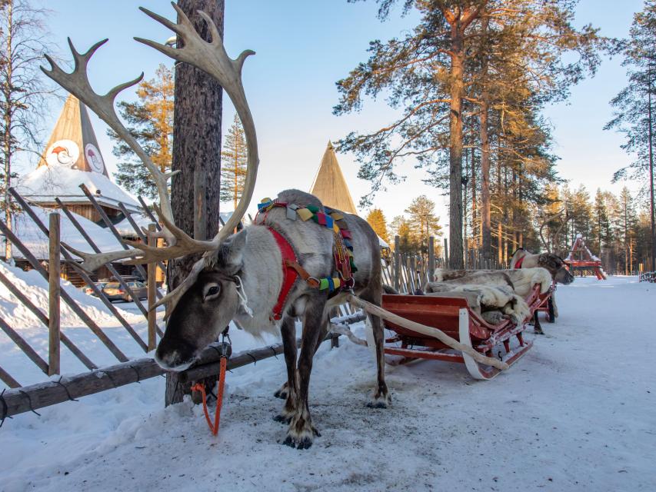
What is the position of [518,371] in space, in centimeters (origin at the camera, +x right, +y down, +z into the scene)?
(218, 144, 460)

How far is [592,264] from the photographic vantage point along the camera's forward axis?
1230 inches

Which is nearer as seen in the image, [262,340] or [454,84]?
[262,340]

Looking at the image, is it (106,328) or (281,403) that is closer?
(281,403)

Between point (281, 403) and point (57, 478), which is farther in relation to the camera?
point (281, 403)

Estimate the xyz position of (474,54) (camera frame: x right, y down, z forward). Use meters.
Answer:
(3.81, -4.99, 10.48)

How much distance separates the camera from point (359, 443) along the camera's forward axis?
2.78 metres

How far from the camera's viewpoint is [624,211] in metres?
61.0

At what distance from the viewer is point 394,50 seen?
11.0 meters

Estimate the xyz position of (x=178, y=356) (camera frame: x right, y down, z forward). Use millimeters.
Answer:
(-891, 659, 2410)

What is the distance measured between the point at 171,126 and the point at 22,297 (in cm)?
2336

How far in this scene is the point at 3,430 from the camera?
115 inches

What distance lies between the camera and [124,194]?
25.5 meters

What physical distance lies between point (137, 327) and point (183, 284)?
19.8 ft

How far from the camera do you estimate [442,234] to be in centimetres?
5702

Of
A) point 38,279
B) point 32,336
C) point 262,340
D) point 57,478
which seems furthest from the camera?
point 38,279

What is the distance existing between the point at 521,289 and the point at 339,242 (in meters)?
4.67

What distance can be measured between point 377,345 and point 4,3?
1518cm

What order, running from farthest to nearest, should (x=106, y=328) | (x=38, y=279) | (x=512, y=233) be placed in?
(x=512, y=233) > (x=38, y=279) > (x=106, y=328)

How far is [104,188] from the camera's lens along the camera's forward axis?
2403 centimetres

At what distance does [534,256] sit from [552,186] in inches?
1893

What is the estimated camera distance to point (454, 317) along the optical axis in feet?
13.9

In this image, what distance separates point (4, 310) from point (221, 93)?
6.44 metres
